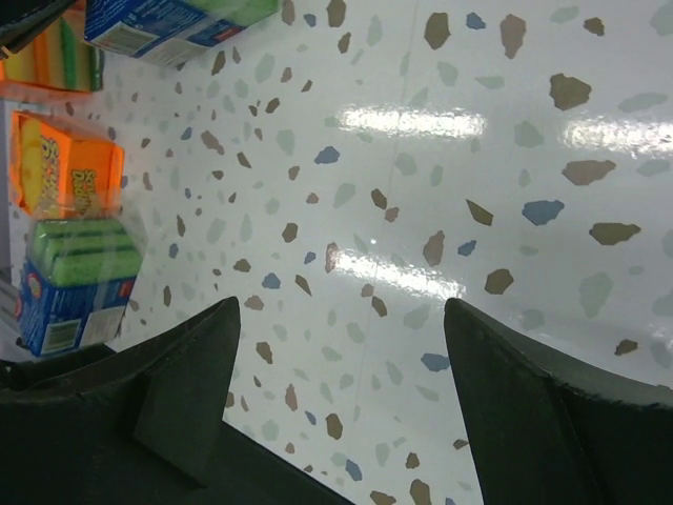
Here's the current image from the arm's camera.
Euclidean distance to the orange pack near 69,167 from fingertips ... 36 centimeters
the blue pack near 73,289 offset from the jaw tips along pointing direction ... 13 centimeters
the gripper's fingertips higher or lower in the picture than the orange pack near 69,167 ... lower
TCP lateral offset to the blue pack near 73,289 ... 24 centimeters to the left
